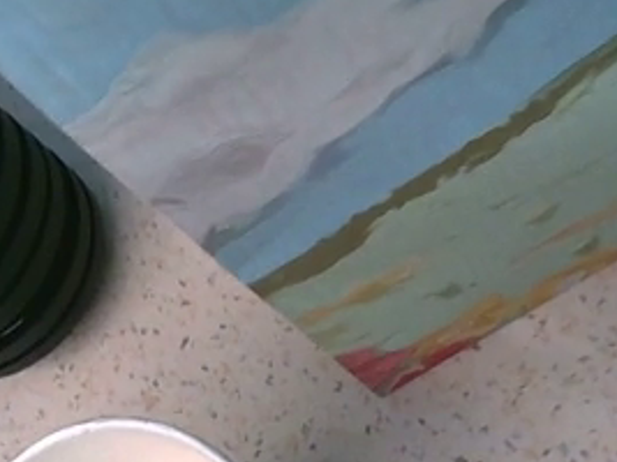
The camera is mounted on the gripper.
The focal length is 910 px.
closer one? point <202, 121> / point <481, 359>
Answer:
Point <202, 121>.
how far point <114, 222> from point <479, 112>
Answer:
About 20.5 cm.
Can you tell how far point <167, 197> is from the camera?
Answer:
About 14.4 cm.
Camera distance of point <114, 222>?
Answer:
About 34.3 cm.
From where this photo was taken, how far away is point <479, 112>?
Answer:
About 16.7 cm.
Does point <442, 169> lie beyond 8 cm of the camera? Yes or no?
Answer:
Yes.
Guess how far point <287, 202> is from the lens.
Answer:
About 16.4 cm.
